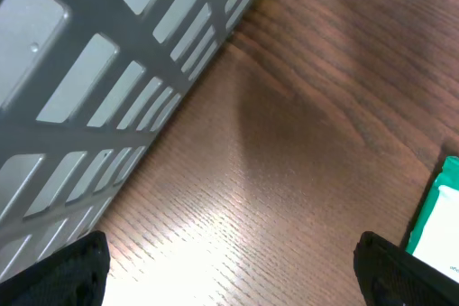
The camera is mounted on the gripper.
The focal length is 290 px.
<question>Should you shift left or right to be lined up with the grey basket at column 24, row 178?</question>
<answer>left</answer>
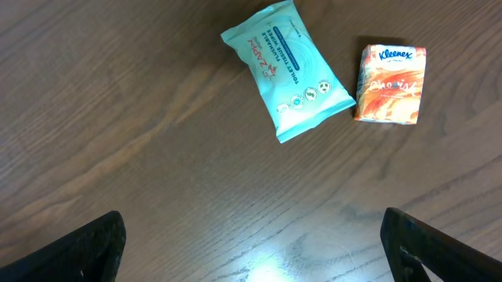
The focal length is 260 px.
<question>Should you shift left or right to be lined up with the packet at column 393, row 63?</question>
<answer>right</answer>
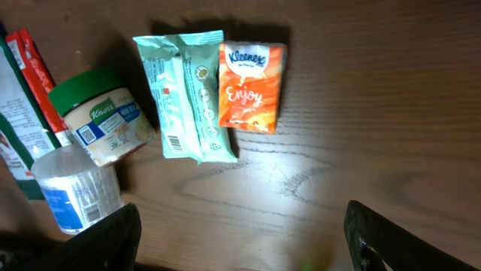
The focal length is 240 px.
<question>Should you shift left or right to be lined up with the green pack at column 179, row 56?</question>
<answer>left</answer>
